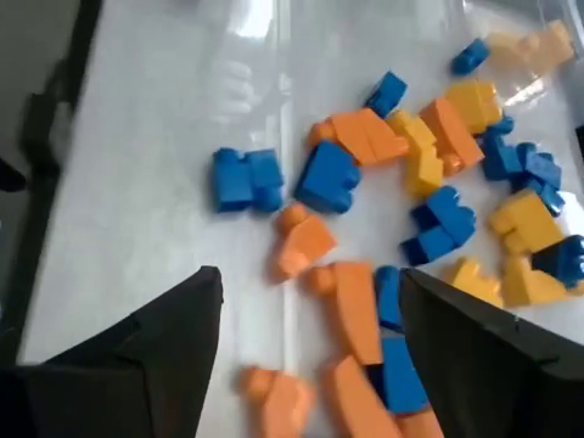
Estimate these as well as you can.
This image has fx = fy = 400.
<question>A box must be placed so both the blue block @ (329, 181) and the yellow block @ (466, 278) are to its left in the image. Which one should it sit just beside, the blue block @ (329, 181) or the yellow block @ (466, 278)?</question>
<answer>the yellow block</answer>
<question>If the column index for the blue block @ (329, 181) were accidentally copied from the yellow block @ (466, 278), would it be too small or too large, with columns numbered left to right?</question>
<answer>too large</answer>
